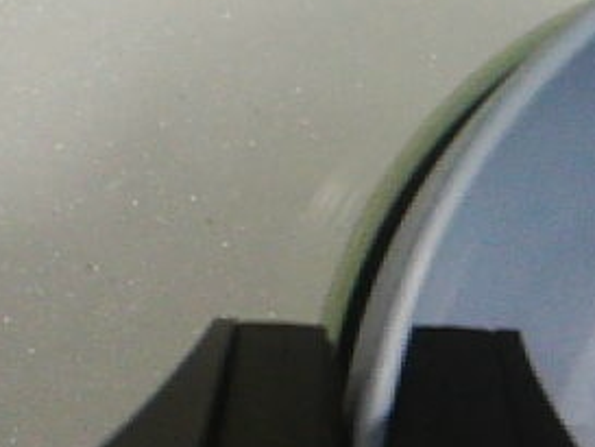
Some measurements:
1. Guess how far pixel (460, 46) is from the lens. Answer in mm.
Roughly 197 mm from the viewpoint.
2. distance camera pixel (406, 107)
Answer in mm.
Estimated at 196 mm.
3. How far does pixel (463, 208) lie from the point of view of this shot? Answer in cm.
About 14.0 cm from the camera.
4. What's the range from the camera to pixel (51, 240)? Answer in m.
Maybe 0.193 m.
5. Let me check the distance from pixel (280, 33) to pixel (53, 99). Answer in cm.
Estimated: 4.2 cm.
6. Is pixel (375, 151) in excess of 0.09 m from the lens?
Yes.
